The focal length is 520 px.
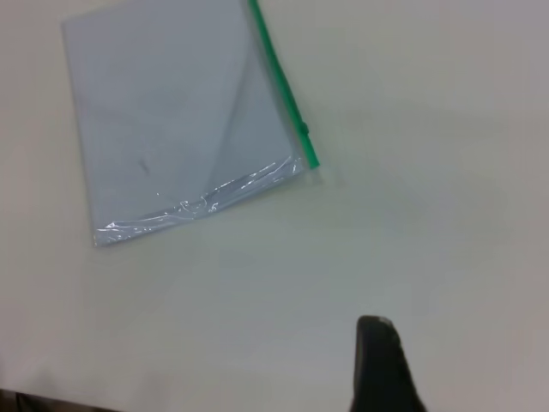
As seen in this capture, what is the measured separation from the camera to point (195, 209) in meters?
0.516

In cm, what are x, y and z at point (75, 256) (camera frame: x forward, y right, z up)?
(51.9, -19.1, -4.5)

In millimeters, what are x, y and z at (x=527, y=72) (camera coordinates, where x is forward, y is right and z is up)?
(523, 256, 137)

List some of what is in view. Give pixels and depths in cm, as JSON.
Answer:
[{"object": "bag", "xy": [171, 120], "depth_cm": 56.2}]

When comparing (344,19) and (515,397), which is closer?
(515,397)

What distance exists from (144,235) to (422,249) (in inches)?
10.40

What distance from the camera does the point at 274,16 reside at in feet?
1.958

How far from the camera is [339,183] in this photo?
1.658 feet

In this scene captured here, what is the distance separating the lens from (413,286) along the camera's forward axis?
18.06 inches

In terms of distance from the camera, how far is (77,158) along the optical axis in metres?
0.562

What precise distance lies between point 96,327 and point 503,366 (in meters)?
0.356

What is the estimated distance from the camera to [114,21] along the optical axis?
62.9cm

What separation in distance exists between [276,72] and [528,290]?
0.325 m

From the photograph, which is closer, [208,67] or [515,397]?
[515,397]

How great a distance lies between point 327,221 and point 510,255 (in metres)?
0.161

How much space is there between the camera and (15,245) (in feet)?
1.753

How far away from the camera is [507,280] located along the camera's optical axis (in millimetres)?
450

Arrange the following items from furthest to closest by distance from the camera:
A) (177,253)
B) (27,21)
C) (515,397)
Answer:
(27,21) > (177,253) > (515,397)
